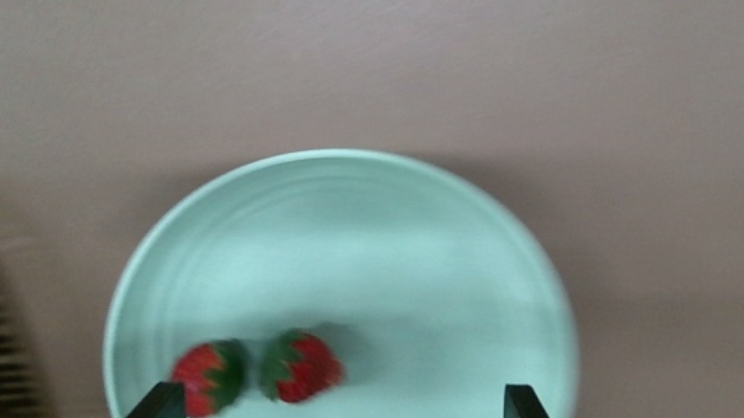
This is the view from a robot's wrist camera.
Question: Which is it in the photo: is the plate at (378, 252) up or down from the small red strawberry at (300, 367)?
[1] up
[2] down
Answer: 1

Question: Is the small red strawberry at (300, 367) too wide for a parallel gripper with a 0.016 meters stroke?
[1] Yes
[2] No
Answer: 1

